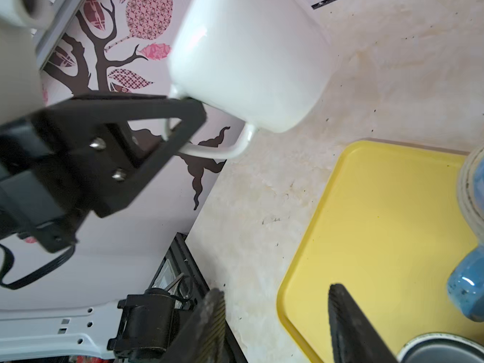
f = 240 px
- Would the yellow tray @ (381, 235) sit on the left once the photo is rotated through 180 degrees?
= yes
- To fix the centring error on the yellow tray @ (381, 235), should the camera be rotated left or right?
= right
